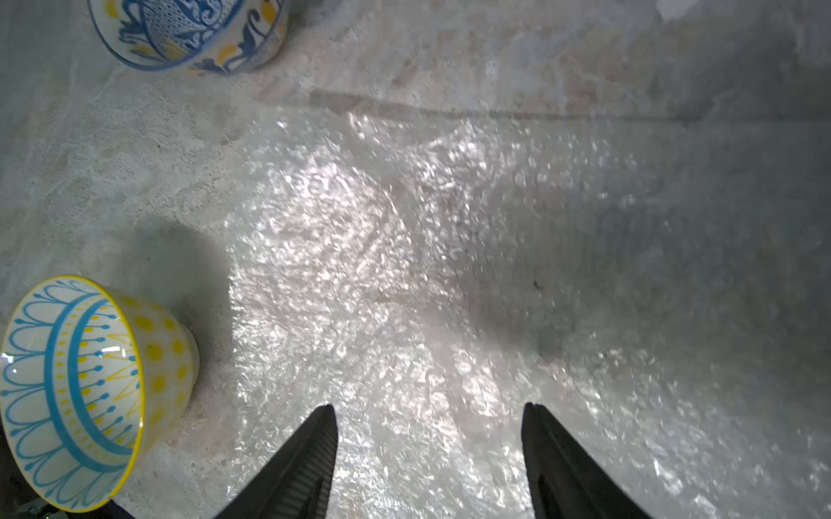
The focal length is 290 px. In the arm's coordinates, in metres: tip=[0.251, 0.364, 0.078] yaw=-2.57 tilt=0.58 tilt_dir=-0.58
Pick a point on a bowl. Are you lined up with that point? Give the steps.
Bowl: at (220, 35)
Spot straight below the gripper: (455, 362)
Error right in the image ≈ -0.112 m
Error up in the image ≈ 0.160 m
Image right, in the arm's axes = (cos(yaw), sin(yaw)) = (cos(-2.57), sin(-2.57)) = (-0.841, -0.541)
Image up, in the arm's axes = (-sin(yaw), cos(yaw)) = (0.541, -0.841)
Move = error right × image right + error up × image up = -0.112 × (-0.841, -0.541) + 0.160 × (0.541, -0.841) = (0.181, -0.074) m
New position = tip + move = (0.251, 0.364) + (0.181, -0.074) = (0.432, 0.290) m
Distance to move = √(0.181² + (-0.074)²) = 0.196 m
Lined up (within 0.02 m)? 0.196 ≥ 0.02, so no
